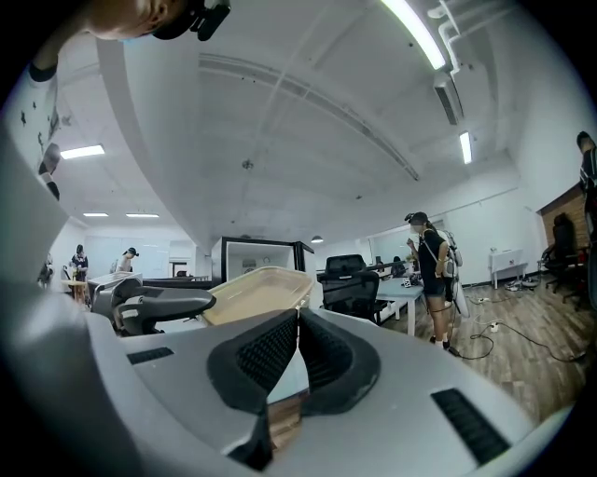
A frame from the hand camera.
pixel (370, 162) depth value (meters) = 2.909
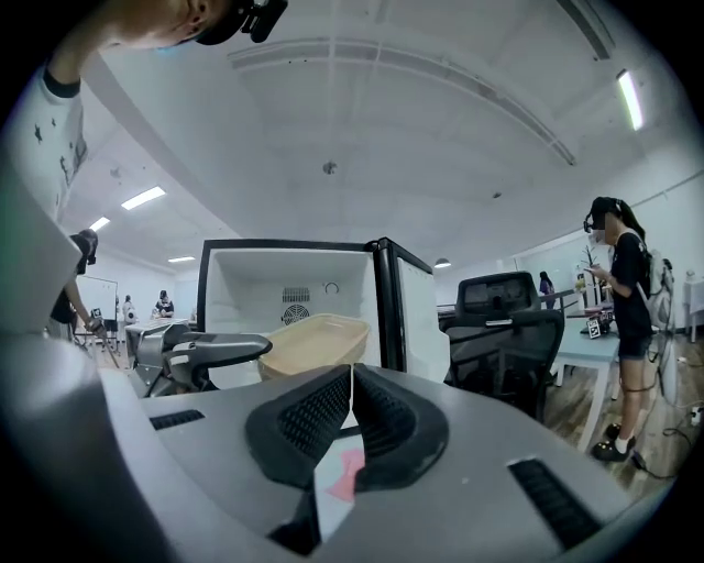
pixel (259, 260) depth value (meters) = 0.355
